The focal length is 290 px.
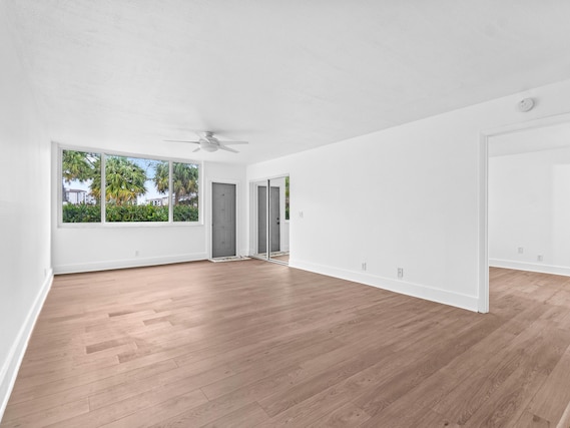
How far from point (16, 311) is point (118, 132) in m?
3.41

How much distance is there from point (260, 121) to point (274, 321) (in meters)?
2.82

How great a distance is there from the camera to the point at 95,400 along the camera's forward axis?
75.3 inches

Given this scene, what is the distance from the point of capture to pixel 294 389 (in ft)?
6.48

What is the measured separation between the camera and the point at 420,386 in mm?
1972

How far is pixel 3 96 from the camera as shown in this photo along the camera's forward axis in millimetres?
2087

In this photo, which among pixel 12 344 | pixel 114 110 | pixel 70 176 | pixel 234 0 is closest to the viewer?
pixel 234 0

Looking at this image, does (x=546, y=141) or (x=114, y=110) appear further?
(x=546, y=141)

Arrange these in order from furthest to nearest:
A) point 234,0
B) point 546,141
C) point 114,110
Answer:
point 546,141 → point 114,110 → point 234,0

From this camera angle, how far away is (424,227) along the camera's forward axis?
4.05 meters

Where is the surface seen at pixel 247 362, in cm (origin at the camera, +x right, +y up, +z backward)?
(-30, -120, -235)

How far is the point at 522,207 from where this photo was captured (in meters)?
6.09

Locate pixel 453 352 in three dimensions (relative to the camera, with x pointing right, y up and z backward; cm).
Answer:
(146, -120, -244)

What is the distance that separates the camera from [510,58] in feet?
8.12

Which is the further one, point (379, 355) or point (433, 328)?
point (433, 328)

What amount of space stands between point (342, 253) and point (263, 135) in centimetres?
258

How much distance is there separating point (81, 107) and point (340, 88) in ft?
11.0

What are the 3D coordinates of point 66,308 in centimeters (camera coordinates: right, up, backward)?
(-278, -120, -381)

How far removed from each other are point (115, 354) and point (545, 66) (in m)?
4.66

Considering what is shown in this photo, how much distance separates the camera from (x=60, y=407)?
1.85 meters

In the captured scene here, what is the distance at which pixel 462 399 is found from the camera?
1827mm

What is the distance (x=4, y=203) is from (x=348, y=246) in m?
4.50

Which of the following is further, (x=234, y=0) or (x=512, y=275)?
(x=512, y=275)
